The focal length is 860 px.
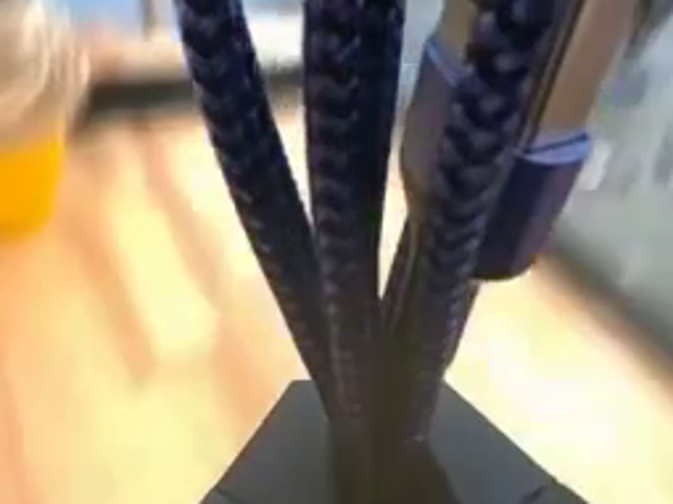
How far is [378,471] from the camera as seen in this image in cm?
9.0

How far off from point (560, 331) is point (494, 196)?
534mm

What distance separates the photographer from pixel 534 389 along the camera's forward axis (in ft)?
1.757

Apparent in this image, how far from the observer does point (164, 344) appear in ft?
1.732

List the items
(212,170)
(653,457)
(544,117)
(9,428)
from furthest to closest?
(212,170) → (653,457) → (9,428) → (544,117)

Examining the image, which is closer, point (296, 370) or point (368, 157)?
point (368, 157)

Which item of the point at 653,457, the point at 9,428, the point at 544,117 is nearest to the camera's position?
the point at 544,117

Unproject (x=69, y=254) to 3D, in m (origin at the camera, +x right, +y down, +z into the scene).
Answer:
(-0.190, 0.002, 0.597)

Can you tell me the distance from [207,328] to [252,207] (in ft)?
1.567

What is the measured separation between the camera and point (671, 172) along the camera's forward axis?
2785 millimetres

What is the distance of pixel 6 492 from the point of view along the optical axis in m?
0.421

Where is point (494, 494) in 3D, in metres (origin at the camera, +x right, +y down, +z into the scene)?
(0.013, 0.021, 0.074)

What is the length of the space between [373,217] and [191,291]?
511 mm

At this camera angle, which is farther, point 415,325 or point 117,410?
point 117,410

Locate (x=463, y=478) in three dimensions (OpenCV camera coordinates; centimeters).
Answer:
(1.1, 2.0, 7.7)

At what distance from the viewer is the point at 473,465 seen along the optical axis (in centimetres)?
8.0

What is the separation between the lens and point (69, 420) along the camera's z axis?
0.466m

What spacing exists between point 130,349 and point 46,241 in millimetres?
136

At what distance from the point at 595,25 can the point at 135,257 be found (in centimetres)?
56.1

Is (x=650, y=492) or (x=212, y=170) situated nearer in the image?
(x=650, y=492)

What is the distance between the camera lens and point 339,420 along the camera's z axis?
0.088 meters

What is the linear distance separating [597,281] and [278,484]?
1.883 ft

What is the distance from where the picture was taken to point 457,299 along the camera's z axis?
0.261ft
